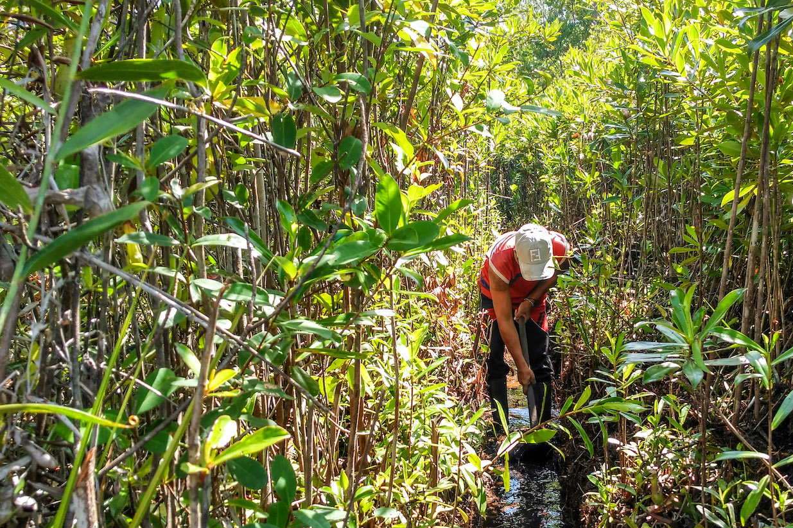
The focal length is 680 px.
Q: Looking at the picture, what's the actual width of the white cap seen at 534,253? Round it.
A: 17 centimetres
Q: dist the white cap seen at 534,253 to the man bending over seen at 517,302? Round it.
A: 46 centimetres
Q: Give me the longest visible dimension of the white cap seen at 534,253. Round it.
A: 25 centimetres
